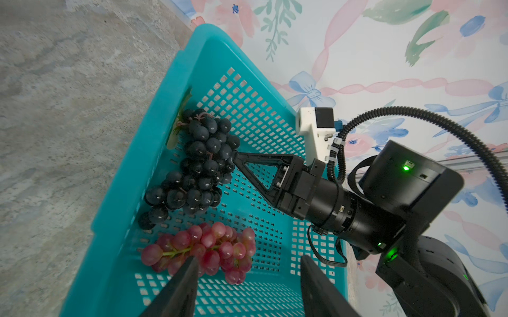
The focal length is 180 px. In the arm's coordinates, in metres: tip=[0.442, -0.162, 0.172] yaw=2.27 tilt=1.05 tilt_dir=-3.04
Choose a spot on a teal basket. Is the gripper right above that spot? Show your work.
Teal basket: pixel (249, 96)
Going straight down, the gripper lands at: (159, 245)
Gap right in the image ≈ 0.067 m
Gap up in the image ≈ 0.174 m
Image right, in the arm's axes = (cos(yaw), sin(yaw)) = (cos(2.27), sin(2.27)) = (-0.644, 0.765)
Image up, in the arm's axes = (-sin(yaw), cos(yaw)) = (-0.765, -0.644)
Move = gap right · image right + gap up · image up = 0.067 · (-0.644, 0.765) + 0.174 · (-0.765, -0.644) = (-0.176, -0.061) m
Target = tip + move = (0.442, -0.162) + (-0.176, -0.061) = (0.266, -0.223) m
Distance to move = √((-0.176)² + (-0.061)²) = 0.186 m
Lined up (within 0.02 m)? 0.186 ≥ 0.02, so no
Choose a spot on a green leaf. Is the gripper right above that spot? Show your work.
Green leaf: pixel (394, 12)
Going straight down, the gripper lands at: (159, 245)
Gap right in the image ≈ 0.219 m
Gap up in the image ≈ 0.313 m
Image right, in the arm's axes = (cos(yaw), sin(yaw)) = (cos(2.27), sin(2.27)) = (-0.644, 0.765)
Image up, in the arm's axes = (-sin(yaw), cos(yaw)) = (-0.765, -0.644)
Move = gap right · image right + gap up · image up = 0.219 · (-0.644, 0.765) + 0.313 · (-0.765, -0.644) = (-0.380, -0.034) m
Target = tip + move = (0.442, -0.162) + (-0.380, -0.034) = (0.062, -0.196) m
Distance to move = √((-0.380)² + (-0.034)²) = 0.382 m
Lined up (within 0.02 m)? 0.382 ≥ 0.02, so no
